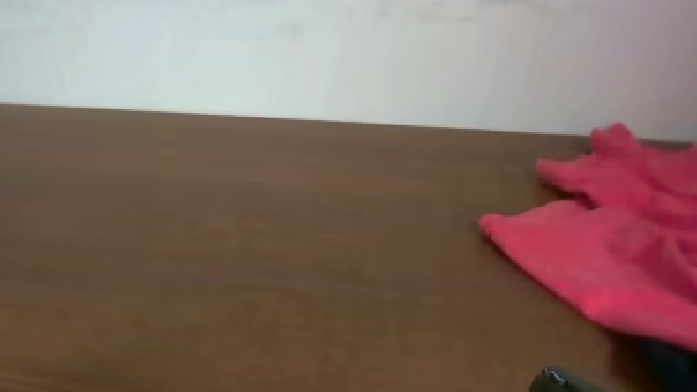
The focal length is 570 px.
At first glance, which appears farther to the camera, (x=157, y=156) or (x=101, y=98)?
(x=101, y=98)

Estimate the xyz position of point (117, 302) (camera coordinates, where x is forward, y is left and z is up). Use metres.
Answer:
(0.354, 0.149, -0.069)

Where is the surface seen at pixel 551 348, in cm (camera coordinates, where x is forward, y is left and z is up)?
(35.8, -11.6, -8.9)

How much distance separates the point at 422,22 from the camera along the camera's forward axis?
0.577 meters

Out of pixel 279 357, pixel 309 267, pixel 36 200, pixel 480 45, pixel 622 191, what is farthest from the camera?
pixel 480 45

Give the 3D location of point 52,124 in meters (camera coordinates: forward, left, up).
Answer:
(0.579, 0.321, 0.077)

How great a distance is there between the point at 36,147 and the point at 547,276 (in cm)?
47.1

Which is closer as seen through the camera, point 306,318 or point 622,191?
point 306,318

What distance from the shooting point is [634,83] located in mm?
607

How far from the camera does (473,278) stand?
1.341ft

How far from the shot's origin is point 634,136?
0.584 meters

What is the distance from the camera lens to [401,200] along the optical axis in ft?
1.616

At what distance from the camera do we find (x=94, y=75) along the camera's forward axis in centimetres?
60.3

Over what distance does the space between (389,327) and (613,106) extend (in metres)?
0.393

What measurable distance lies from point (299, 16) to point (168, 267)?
30.5 centimetres

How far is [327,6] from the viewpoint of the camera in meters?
0.569

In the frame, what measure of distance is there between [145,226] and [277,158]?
158 millimetres

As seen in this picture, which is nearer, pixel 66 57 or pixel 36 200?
pixel 36 200

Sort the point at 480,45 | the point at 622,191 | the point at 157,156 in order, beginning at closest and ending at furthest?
the point at 622,191
the point at 157,156
the point at 480,45

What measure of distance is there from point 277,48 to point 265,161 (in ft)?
0.435

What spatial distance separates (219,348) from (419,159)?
297 mm

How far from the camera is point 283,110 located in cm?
62.5

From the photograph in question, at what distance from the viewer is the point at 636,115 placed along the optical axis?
2.047 feet
